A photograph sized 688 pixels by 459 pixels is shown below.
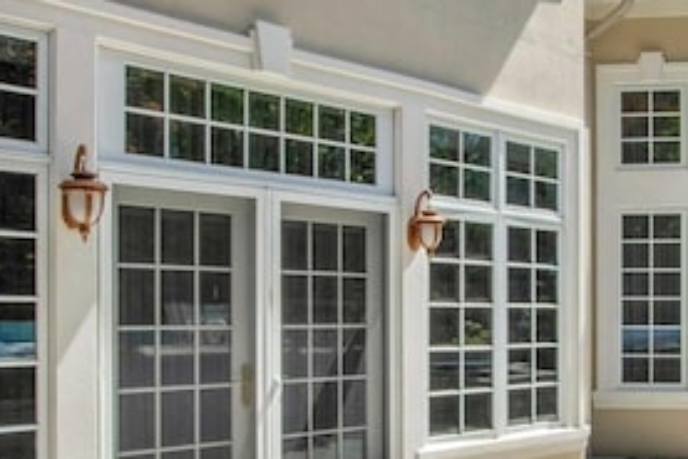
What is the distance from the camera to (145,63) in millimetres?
4900

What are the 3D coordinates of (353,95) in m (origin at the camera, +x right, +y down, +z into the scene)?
(0.09, -0.90, 5.56)

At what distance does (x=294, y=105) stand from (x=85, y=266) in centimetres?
174

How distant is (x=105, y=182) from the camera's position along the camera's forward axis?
4.63 meters

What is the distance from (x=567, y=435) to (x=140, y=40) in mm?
4489

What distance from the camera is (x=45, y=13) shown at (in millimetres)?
4560

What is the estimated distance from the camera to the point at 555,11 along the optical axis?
6904 mm

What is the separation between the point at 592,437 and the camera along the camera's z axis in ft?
26.6

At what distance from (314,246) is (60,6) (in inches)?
80.4

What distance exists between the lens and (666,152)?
27.1ft

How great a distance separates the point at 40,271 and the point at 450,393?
9.97 ft

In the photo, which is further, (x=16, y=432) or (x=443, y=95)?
(x=443, y=95)

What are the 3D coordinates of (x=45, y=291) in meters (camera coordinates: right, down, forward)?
(-1.55, 0.35, 4.41)

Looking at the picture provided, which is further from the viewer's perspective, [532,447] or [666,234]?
[666,234]

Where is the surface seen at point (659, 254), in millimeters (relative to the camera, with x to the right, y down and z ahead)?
(3394, 266, 8160)

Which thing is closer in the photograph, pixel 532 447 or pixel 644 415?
pixel 532 447

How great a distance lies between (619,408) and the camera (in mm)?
8024

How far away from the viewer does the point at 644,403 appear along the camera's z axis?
7944mm

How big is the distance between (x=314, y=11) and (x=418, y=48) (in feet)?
2.96

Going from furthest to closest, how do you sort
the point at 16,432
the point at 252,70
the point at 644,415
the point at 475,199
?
the point at 644,415 → the point at 475,199 → the point at 252,70 → the point at 16,432

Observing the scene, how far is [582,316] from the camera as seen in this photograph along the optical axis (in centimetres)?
673

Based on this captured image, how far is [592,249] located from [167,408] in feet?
16.8

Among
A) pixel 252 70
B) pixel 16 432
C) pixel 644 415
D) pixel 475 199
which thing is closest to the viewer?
pixel 16 432
